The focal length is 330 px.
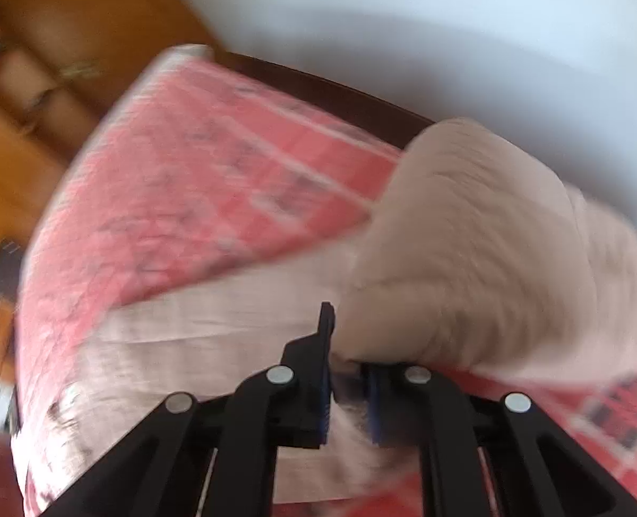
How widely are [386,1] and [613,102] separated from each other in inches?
24.22

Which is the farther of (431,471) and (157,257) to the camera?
(157,257)

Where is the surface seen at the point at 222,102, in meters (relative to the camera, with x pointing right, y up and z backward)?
(-0.149, 0.231, -0.438)

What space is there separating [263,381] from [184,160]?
410 millimetres

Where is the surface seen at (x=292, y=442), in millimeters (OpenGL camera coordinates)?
(-7, -44, -69)

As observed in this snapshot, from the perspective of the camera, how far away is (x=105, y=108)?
1919 millimetres

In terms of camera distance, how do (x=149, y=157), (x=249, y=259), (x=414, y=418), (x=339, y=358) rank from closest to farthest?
(x=414, y=418)
(x=339, y=358)
(x=249, y=259)
(x=149, y=157)

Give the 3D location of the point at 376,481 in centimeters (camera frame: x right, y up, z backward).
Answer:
(2.9, -12.6, -15.0)

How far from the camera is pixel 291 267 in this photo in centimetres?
22.3

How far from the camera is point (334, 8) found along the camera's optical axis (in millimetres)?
824

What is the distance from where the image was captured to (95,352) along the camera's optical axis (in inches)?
12.46

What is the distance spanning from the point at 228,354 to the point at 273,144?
0.702 ft

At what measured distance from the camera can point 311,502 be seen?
0.543 feet

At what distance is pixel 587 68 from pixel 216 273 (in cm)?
70.4

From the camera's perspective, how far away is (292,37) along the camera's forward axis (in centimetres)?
120.8

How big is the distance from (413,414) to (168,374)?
235 mm

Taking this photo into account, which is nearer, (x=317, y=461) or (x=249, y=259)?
(x=317, y=461)

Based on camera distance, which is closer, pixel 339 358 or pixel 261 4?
pixel 339 358

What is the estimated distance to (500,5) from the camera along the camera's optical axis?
0.421 metres

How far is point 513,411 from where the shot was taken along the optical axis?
0.061m

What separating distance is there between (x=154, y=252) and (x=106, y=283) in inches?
4.94

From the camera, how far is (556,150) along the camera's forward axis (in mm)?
638

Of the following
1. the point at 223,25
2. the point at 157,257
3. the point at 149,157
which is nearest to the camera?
the point at 157,257
